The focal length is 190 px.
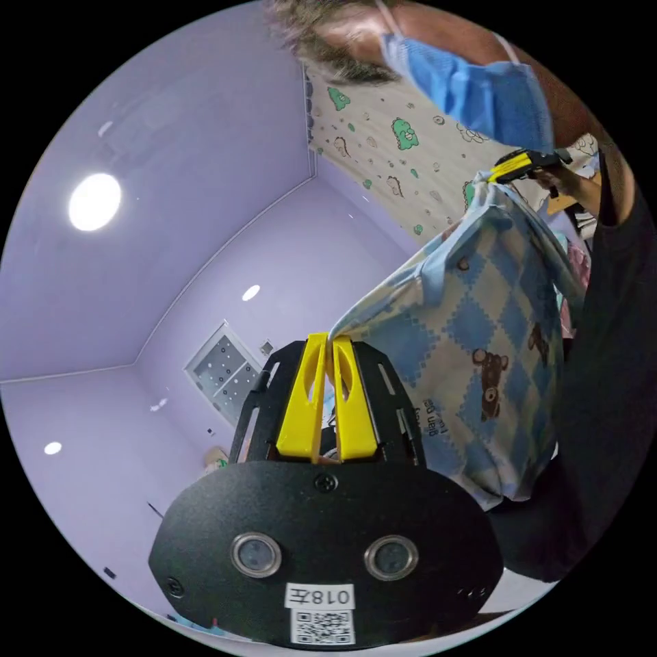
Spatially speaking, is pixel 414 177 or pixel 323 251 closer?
pixel 414 177

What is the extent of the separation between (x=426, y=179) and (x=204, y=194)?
7.010 ft

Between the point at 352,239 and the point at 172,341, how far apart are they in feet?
10.040

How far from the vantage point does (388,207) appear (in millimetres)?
1844

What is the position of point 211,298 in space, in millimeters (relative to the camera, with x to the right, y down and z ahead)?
(-1670, -507, 2374)

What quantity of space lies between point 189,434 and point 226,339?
1805 mm

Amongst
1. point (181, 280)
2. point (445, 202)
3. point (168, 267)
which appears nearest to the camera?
point (445, 202)

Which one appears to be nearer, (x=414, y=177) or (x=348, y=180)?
(x=414, y=177)

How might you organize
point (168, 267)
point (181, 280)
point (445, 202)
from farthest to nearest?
point (181, 280), point (168, 267), point (445, 202)

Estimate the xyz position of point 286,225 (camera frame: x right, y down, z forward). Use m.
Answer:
(-0.616, -1.511, 2.391)

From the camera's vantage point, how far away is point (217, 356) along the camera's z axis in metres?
2.404

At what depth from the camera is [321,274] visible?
7.975 feet

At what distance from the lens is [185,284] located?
90.37 inches

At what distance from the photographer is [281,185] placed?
2143 millimetres

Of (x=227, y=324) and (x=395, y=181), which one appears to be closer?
(x=395, y=181)

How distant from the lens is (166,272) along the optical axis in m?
1.826

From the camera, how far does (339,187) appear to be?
229.5 cm

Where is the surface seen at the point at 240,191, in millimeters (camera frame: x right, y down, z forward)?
(-1079, -1699, 1778)

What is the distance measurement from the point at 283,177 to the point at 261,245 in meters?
1.006

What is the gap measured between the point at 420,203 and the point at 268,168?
5.883 ft

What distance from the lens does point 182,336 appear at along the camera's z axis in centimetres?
236.7

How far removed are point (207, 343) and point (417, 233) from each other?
9.892 ft

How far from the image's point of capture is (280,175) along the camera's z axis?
196.6cm
